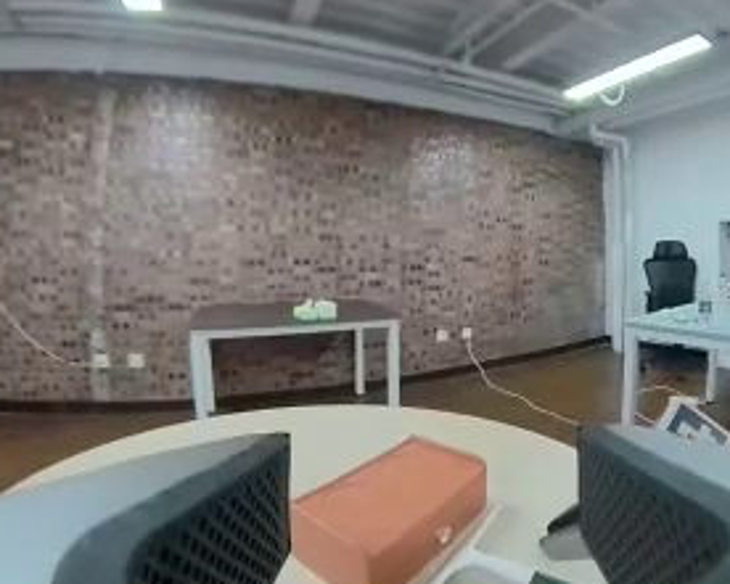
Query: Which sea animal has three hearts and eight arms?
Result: An octopus.
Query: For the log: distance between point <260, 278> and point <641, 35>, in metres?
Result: Around 3.72 meters, point to point.
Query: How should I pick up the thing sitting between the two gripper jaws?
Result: Grip both sides gently and keep it level.
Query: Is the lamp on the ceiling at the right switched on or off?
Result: It is switched on and glowing white.
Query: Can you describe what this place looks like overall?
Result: It looks like an office or workshop room with a speckled brick wall, a brown floor and pipes along the ceiling. A pale round table with an orange-red box is in front, a dark-topped table stands against the wall, and a black office chair is by a desk on the right.
